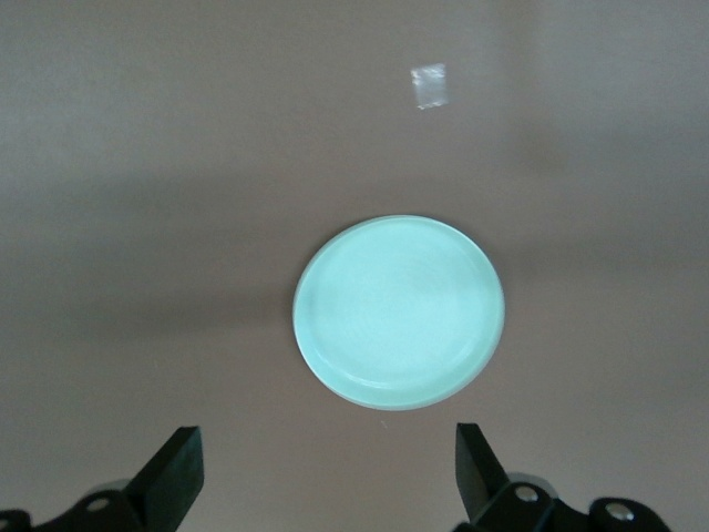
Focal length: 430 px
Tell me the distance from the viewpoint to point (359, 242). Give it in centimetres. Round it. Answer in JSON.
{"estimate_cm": 37}
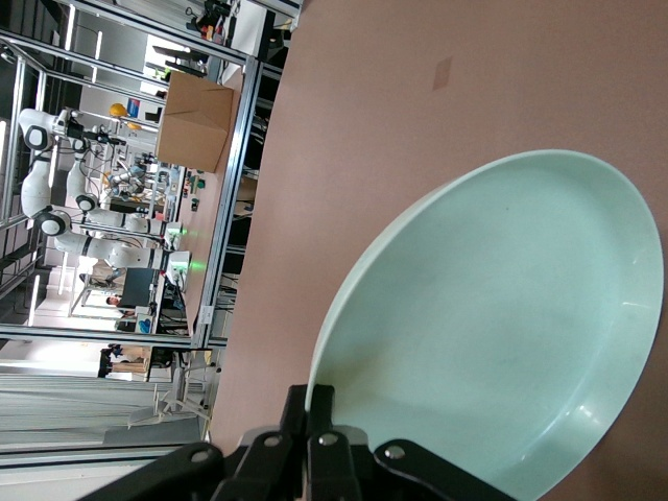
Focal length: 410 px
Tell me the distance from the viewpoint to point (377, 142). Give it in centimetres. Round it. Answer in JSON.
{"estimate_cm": 49}
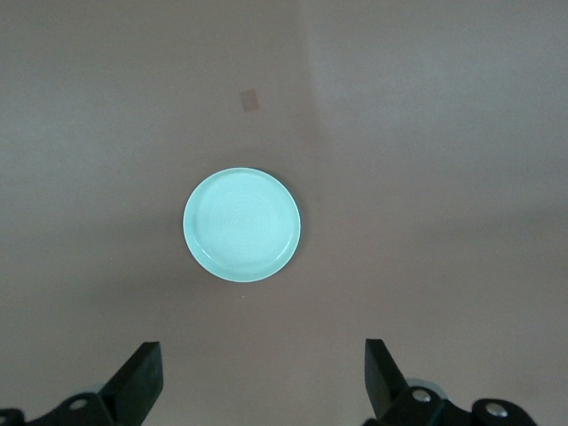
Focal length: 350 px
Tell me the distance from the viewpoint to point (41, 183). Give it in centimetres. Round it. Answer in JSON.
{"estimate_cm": 55}
